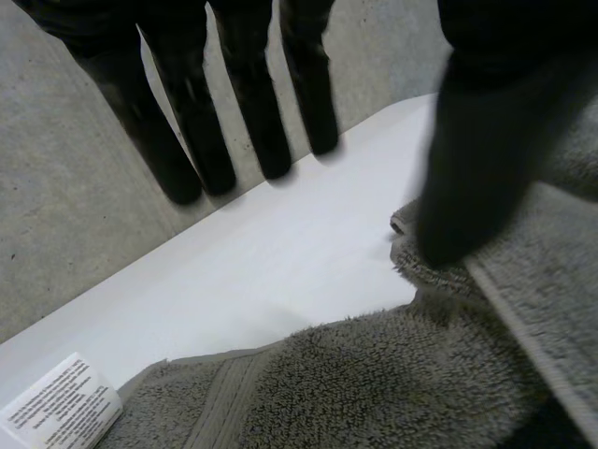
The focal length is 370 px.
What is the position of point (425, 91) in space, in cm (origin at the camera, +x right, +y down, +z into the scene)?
(35.5, -38.5, 103.0)

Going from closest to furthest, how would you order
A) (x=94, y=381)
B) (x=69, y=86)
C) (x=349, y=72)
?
(x=94, y=381)
(x=69, y=86)
(x=349, y=72)

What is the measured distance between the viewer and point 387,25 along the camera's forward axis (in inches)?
36.12

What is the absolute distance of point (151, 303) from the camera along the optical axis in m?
0.442

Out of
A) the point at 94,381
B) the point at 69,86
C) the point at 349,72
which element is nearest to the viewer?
the point at 94,381

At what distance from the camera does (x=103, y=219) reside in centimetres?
58.5

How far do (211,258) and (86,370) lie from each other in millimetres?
298

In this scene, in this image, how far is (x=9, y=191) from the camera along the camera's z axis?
0.513 meters

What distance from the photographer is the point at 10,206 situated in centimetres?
51.5

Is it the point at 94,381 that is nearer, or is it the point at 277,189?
the point at 94,381

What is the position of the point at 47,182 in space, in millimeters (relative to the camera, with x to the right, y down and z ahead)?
(-373, -66, 537)

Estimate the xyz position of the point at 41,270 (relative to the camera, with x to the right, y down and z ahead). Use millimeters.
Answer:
(-386, 64, 543)

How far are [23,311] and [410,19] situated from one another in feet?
3.491

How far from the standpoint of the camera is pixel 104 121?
1.883 ft

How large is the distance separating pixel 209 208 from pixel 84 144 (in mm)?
226

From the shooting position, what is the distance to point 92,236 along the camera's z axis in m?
0.578

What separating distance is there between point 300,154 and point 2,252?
21.45 inches

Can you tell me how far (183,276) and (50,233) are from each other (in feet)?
0.787

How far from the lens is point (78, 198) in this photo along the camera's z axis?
563mm

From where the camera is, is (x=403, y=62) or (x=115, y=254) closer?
(x=115, y=254)

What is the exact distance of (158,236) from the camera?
638 mm

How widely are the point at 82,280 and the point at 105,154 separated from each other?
7.93 inches

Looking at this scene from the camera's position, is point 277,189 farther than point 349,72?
No
